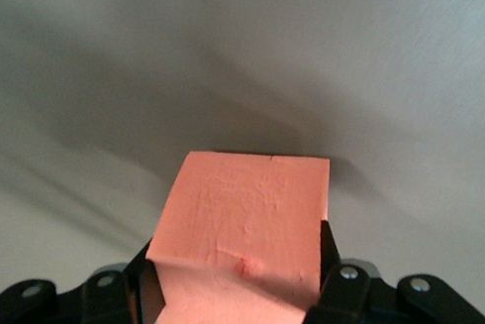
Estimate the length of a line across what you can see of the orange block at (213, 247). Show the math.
Actual span ≈ 5.8 cm
Opposite edges: (151, 244), (319, 254)
Span in pixels = sqrt((319 - 151)^2 + (254 - 244)^2) = 168 px
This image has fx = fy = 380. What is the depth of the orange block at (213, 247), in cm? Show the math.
Distance from the camera = focal length * actual span / span in pixels = 380 * 5.8 / 168 = 13.1 cm
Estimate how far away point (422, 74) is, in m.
0.16
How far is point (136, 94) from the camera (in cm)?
18.5
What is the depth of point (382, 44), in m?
0.16
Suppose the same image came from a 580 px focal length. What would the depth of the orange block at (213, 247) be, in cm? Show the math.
Distance from the camera = focal length * actual span / span in pixels = 580 * 5.8 / 168 = 20.0 cm
